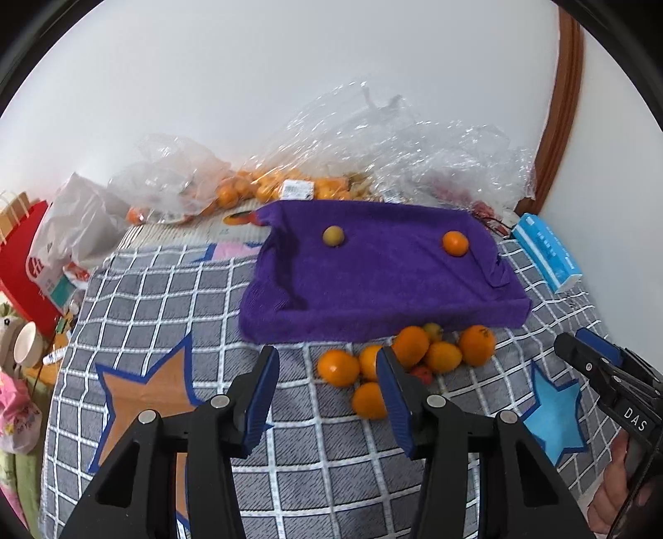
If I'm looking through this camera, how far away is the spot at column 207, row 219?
37.3 cm.
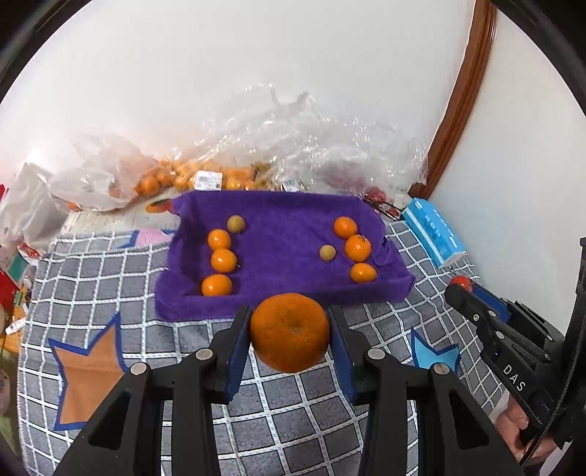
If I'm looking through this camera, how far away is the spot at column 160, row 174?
37.9 cm.
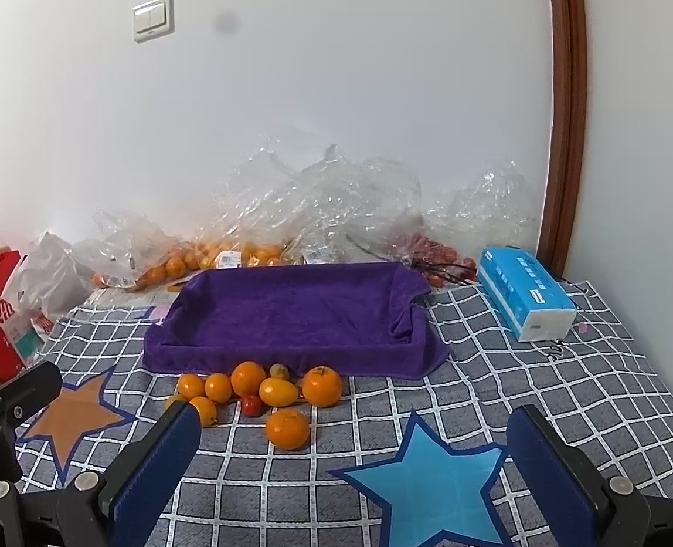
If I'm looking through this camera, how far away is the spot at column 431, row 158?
65.1 cm.
